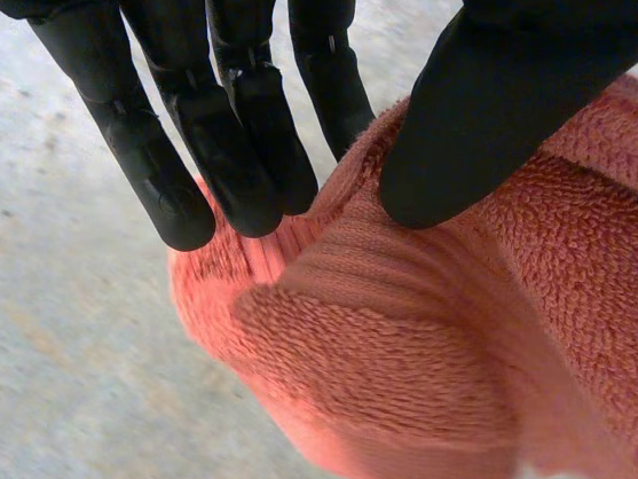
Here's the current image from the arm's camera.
> How far back from the lens is the point at column 23, row 424? I need it in mm.
about 487 millimeters
> the depth at the point at column 124, row 392? I need it in mm.
about 499 millimeters
> What's the camera's distance to the point at column 30, row 105? I need it in mm.
about 592 millimeters
> Which of the two, the point at column 48, row 384 or the point at column 68, row 97, is further from the camera?
the point at column 68, row 97
